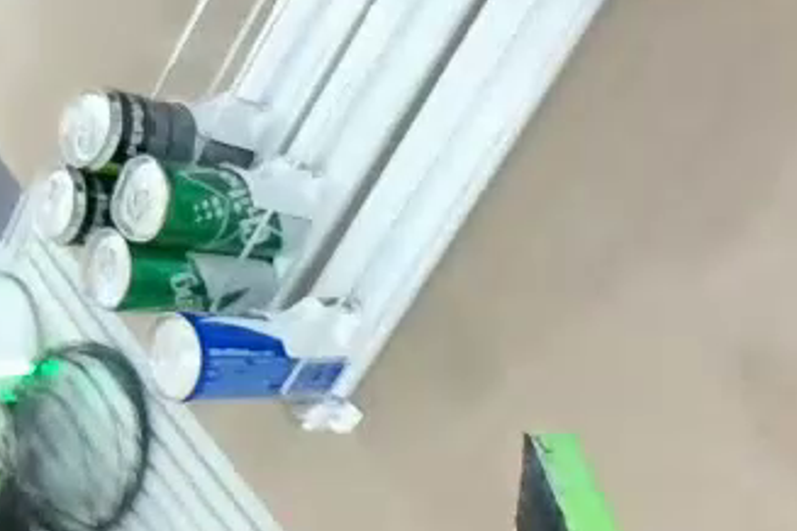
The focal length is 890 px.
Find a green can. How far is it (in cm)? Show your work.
Location: (196, 208)
Edge pixels: (194, 248), (205, 169)
Size in pixels = √((205 - 194)² + (248 - 169)²) = 80 px
Physical size ≈ 4.9 cm
Distance from the camera = focal length · physical size / size in pixels = 890 · 4.9 / 80 = 54.5 cm
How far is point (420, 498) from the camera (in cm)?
54.2
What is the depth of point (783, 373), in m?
0.409
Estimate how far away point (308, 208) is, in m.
0.599
